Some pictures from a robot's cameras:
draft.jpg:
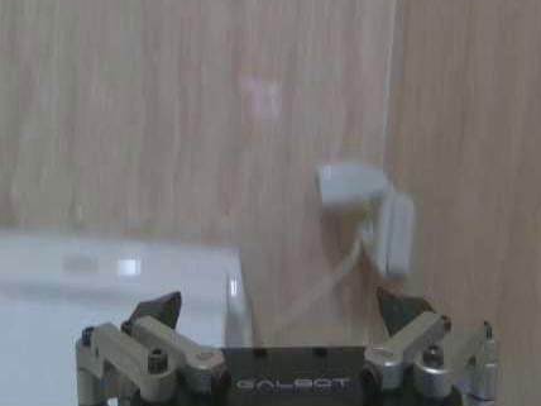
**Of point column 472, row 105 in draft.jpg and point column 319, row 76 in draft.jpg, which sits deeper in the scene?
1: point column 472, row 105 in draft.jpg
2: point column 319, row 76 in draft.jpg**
2: point column 319, row 76 in draft.jpg

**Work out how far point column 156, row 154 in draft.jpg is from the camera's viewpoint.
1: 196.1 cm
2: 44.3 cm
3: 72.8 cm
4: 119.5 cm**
3: 72.8 cm

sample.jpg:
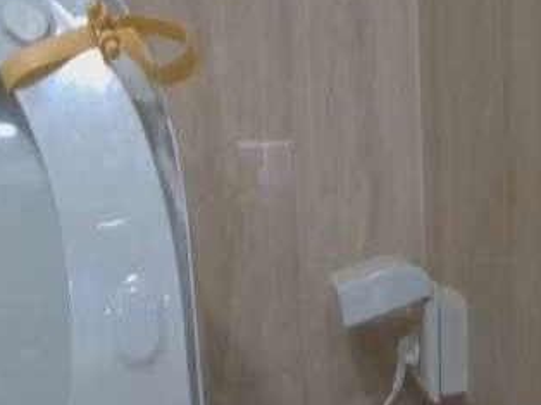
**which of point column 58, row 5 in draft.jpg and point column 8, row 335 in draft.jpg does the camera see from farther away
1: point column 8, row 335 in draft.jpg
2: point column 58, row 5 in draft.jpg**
2: point column 58, row 5 in draft.jpg

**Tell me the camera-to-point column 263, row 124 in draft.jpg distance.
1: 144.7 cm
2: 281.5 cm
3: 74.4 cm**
3: 74.4 cm

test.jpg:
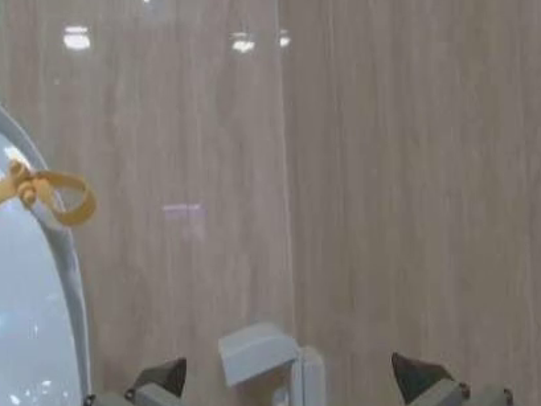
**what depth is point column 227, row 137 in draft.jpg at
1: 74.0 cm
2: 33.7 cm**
1: 74.0 cm

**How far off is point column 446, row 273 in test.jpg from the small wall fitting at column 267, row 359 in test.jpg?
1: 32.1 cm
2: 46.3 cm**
1: 32.1 cm

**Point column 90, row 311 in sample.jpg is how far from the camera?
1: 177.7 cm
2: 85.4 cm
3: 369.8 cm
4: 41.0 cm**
4: 41.0 cm

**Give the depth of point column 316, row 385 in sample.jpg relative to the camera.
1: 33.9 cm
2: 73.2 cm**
2: 73.2 cm

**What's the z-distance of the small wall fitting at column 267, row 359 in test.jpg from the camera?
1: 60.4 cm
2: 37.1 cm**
1: 60.4 cm

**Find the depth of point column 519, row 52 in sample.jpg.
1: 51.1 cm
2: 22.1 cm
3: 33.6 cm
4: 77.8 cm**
1: 51.1 cm

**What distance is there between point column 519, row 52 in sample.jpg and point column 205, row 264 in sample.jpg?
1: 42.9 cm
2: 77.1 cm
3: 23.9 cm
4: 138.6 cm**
1: 42.9 cm

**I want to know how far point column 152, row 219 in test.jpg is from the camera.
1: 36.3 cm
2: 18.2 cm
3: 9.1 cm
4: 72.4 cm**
4: 72.4 cm

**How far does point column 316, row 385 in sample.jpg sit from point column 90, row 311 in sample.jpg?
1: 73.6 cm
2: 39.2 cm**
2: 39.2 cm

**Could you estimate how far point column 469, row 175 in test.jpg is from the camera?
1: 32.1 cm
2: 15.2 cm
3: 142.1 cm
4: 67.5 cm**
1: 32.1 cm

